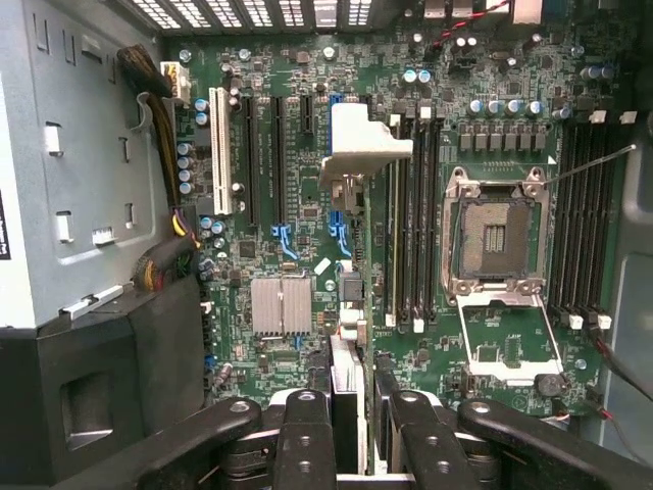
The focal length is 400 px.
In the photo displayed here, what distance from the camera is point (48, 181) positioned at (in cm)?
17.0

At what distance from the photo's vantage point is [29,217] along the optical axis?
0.159 metres

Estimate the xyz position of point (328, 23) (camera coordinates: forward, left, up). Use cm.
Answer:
(26.2, -0.2, 14.9)

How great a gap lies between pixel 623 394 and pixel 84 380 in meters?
0.349

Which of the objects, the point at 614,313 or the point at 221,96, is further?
the point at 614,313

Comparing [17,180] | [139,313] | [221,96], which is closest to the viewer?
[17,180]

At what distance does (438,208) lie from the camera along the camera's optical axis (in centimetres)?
29.1

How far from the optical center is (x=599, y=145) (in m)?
0.282

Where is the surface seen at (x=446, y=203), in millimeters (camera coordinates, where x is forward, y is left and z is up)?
(290, -87, 34)

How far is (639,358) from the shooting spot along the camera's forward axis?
0.277 m

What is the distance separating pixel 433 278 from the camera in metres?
0.298

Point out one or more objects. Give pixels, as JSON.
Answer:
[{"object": "gpu", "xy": [348, 295]}]

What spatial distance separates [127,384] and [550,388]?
0.298 metres

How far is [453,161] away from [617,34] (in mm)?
138

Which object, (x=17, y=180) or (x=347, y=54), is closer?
(x=17, y=180)

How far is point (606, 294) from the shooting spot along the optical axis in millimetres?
298

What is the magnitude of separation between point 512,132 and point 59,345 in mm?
297

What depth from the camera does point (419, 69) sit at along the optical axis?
27.7cm
